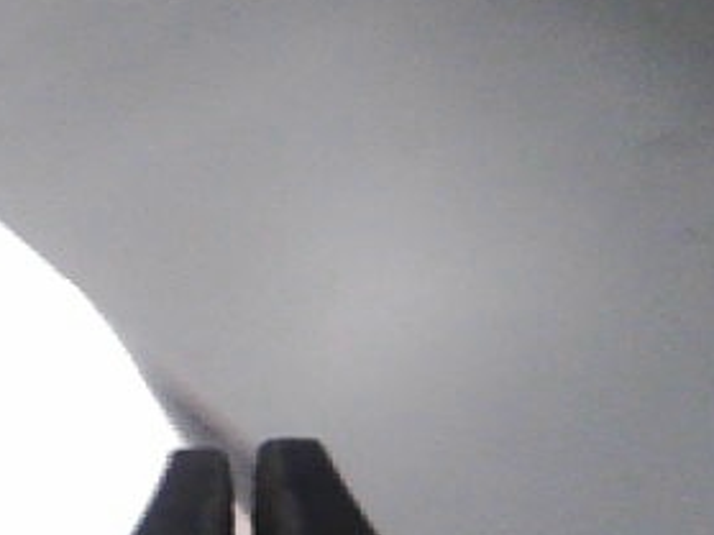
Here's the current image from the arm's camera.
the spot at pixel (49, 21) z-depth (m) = 1.79
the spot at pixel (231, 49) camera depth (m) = 1.82
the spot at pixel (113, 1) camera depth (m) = 1.85
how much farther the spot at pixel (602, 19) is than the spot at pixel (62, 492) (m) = 1.62
